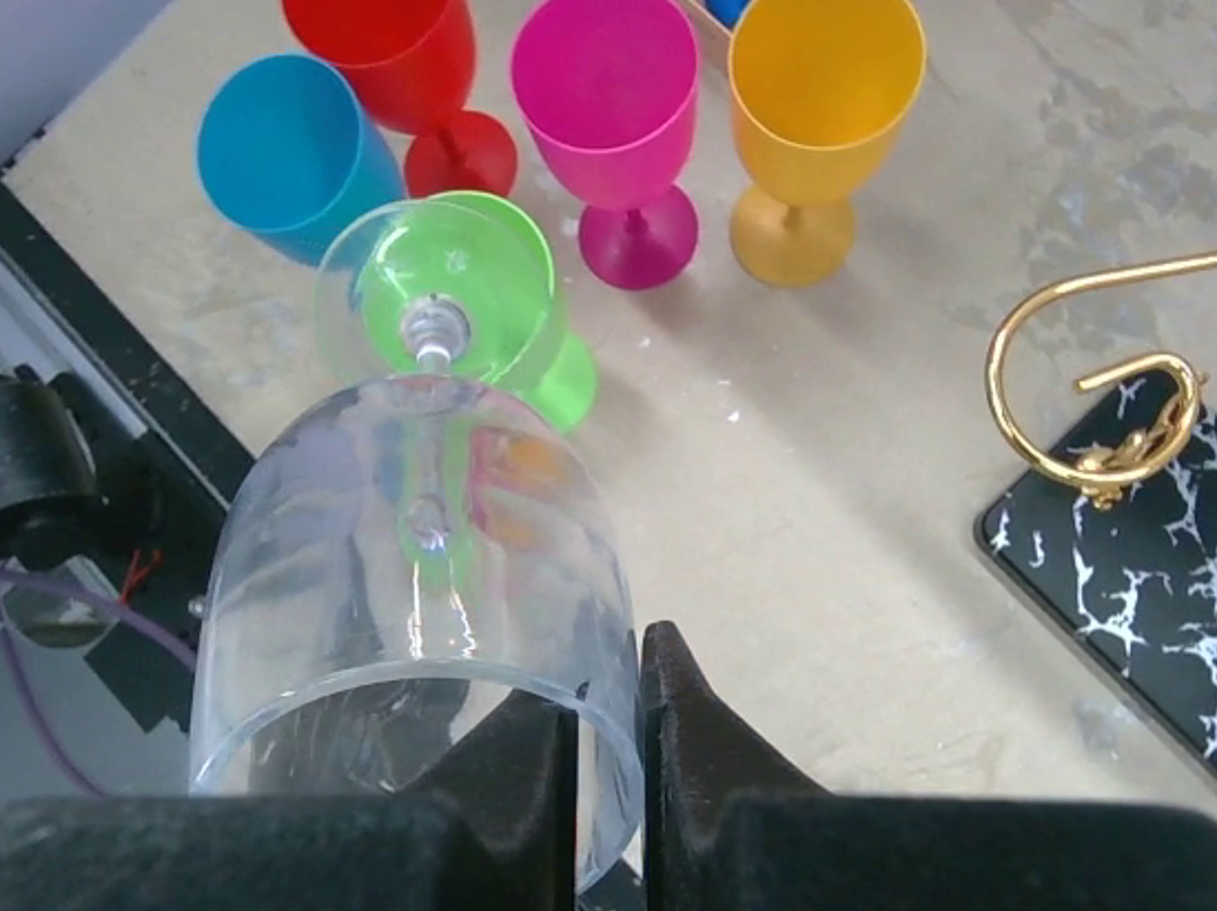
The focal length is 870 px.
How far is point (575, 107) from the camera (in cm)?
42.8
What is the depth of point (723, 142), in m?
0.540
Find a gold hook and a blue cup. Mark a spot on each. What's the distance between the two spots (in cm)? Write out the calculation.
Gold hook: pixel (1149, 455), depth ~ 44.6 cm
Blue cup: pixel (291, 160), depth ~ 43.9 cm
Difference across the image ~ 46.5 cm
Depth difference = 44.6 - 43.9 = 0.7 cm
Distance = sqrt(difference across the image**2 + depth difference**2) = sqrt(46.5**2 + 0.7**2) = 46.5 cm
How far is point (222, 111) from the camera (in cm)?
40.3
